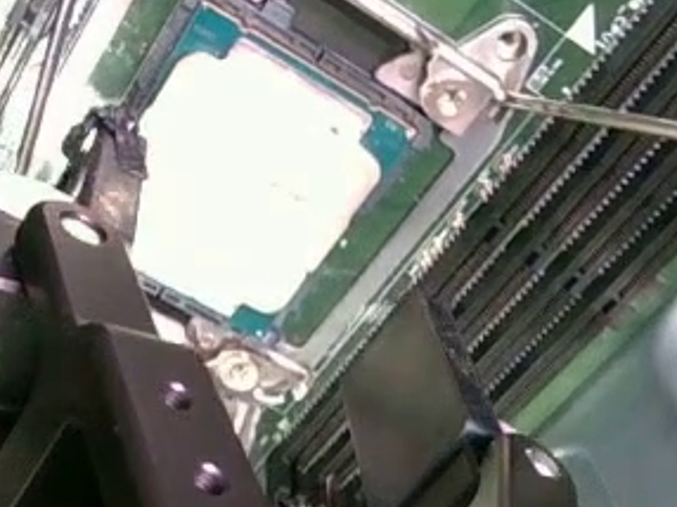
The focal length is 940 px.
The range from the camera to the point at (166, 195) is 17.5cm.
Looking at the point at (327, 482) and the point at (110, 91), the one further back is the point at (327, 482).
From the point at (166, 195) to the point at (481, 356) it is 7.7cm.
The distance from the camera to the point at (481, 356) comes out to 20.6cm.
